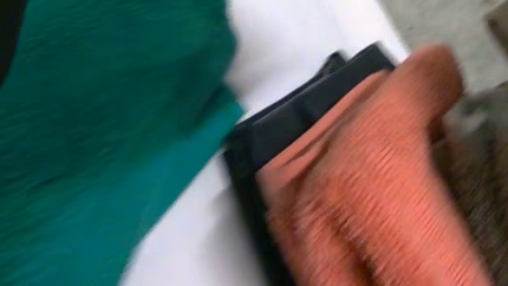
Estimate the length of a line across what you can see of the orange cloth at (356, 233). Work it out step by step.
Actual size ≈ 6.2 cm
Edge pixels: (282, 250), (455, 211)
Size in pixels = √((455 − 282)² + (250 − 211)²) = 177 px
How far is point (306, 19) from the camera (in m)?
0.37
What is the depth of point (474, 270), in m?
0.15
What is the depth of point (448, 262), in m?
0.14
